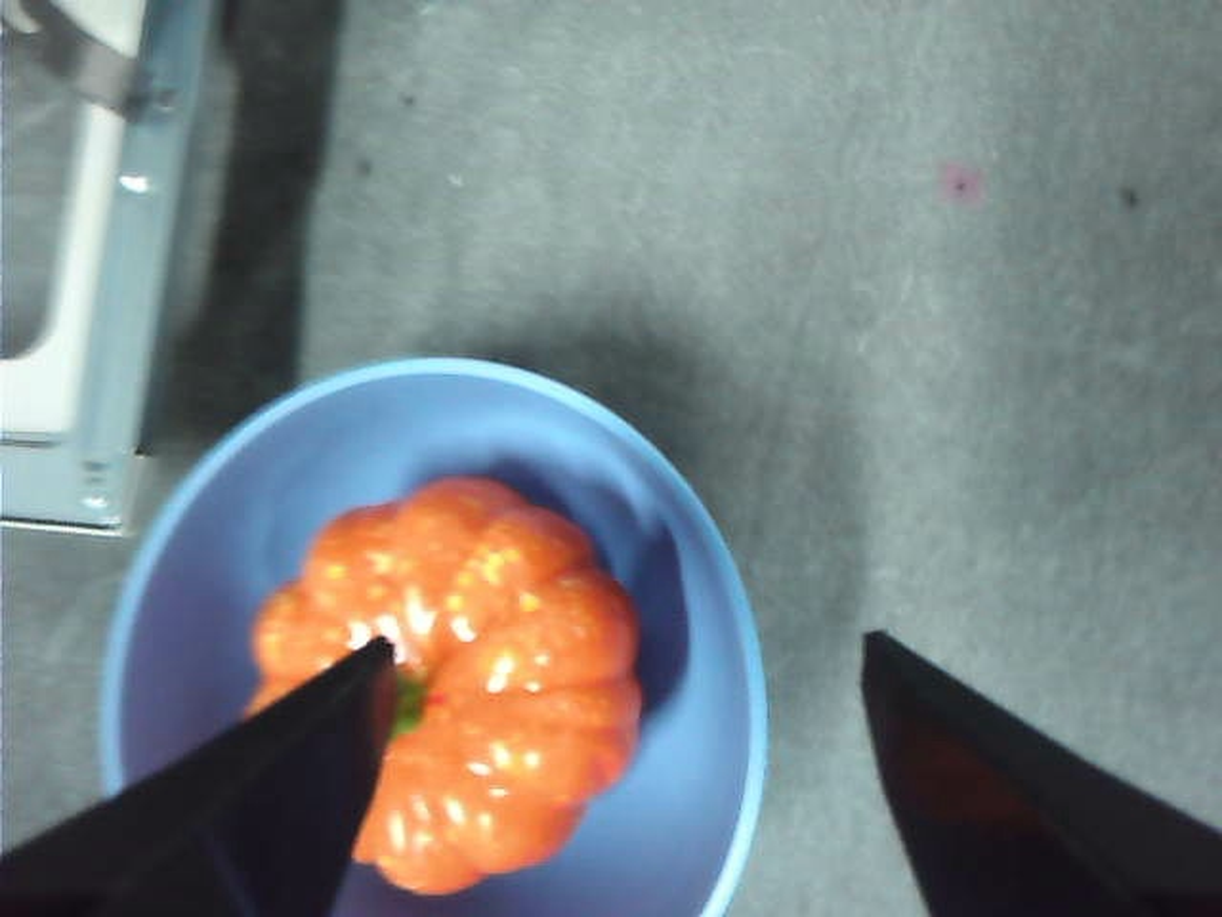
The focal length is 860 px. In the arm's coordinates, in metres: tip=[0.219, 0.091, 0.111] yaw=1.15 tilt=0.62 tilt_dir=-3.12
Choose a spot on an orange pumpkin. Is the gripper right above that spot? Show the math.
Orange pumpkin: pixel (510, 631)
Where the gripper would land: (710, 649)
Gap right in the image ≈ -0.033 m
Gap up in the image ≈ 0.003 m
Image right, in the arm's axes = (cos(yaw), sin(yaw)) = (cos(1.15), sin(1.15)) = (0.408, 0.913)
Image up, in the arm's axes = (-sin(yaw), cos(yaw)) = (-0.913, 0.408)
Move = gap right * image right + gap up * image up = -0.033 * (0.408, 0.913) + 0.003 * (-0.913, 0.408) = (-0.016, -0.029) m
New position = tip + move = (0.219, 0.091) + (-0.016, -0.029) = (0.203, 0.062) m
Distance to move = sqrt((-0.016)^2 + (-0.029)^2) = 0.033 m
Lined up (within 0.02 m)? 0.033 >= 0.02, so no
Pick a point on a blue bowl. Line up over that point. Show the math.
Blue bowl: pixel (659, 845)
Where the gripper would land: (710, 649)
Gap right in the image ≈ -0.012 m
Gap up in the image ≈ -0.041 m
Image right, in the arm's axes = (cos(yaw), sin(yaw)) = (cos(1.15), sin(1.15)) = (0.408, 0.913)
Image up, in the arm's axes = (-sin(yaw), cos(yaw)) = (-0.913, 0.408)
Move = gap right * image right + gap up * image up = -0.012 * (0.408, 0.913) + (-0.041) * (-0.913, 0.408) = (0.033, -0.028) m
New position = tip + move = (0.219, 0.091) + (0.033, -0.028) = (0.252, 0.063) m
Distance to move = sqrt(0.033^2 + (-0.028)^2) = 0.043 m
Lined up before the move (within 0.02 m)? 0.043 >= 0.02, so no
